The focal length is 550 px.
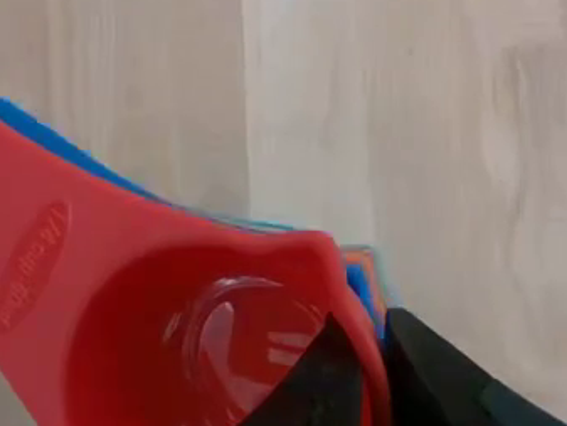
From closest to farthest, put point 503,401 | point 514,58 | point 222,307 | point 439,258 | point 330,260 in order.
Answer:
1. point 503,401
2. point 330,260
3. point 222,307
4. point 439,258
5. point 514,58

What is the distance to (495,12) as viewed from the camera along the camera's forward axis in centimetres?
22.8

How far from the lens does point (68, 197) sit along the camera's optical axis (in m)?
0.10

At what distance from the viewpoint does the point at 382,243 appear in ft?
0.65

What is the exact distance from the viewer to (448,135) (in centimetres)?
21.2

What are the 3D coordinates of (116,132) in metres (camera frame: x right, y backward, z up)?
(-0.057, -0.193, 0.027)

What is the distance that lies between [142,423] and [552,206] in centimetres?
17.6

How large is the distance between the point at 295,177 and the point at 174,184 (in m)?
0.04

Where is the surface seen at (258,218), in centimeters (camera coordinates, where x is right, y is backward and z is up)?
(-0.9, -19.3, -0.2)

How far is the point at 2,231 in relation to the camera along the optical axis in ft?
0.34

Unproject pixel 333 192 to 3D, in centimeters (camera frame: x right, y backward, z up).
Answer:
(1.9, -19.9, 0.7)

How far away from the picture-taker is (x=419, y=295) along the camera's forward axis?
0.641 ft

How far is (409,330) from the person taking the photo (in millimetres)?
92

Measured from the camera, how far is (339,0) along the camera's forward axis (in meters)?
0.22

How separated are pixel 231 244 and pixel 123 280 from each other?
0.02m

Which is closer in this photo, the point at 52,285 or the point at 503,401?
the point at 503,401

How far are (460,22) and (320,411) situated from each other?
7.90 inches

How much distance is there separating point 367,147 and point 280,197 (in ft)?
0.13

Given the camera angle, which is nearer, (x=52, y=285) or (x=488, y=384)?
(x=488, y=384)

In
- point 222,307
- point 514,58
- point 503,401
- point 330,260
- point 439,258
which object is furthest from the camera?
point 514,58

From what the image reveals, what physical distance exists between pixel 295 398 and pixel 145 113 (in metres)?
0.15

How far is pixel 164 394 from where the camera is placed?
0.11 m

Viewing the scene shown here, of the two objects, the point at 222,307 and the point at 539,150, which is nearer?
the point at 222,307
